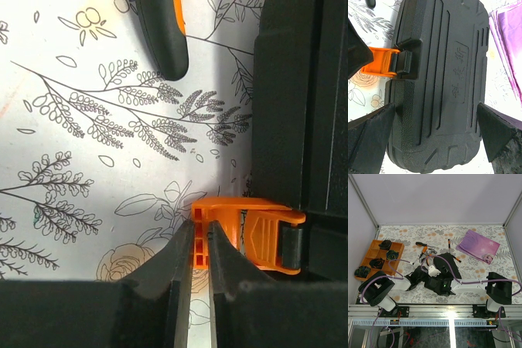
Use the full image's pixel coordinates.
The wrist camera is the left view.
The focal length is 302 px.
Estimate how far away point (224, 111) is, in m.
0.15
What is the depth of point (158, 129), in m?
0.13
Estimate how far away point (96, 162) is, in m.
0.11
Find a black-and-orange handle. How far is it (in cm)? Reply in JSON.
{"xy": [164, 35], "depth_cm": 10.9}
